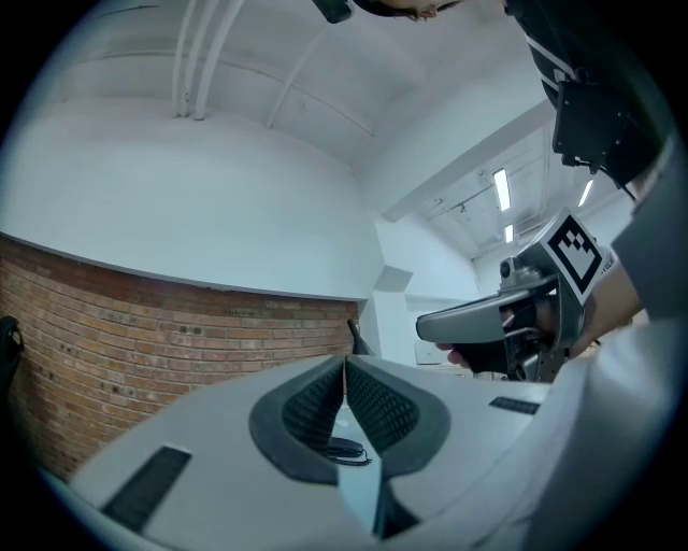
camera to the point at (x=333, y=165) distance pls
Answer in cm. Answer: 173.9
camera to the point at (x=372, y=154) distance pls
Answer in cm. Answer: 166.8
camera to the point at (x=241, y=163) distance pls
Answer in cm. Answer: 97.5
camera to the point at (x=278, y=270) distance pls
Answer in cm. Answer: 89.1
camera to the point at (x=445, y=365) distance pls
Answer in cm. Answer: 122.8
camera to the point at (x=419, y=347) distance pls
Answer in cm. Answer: 147.9
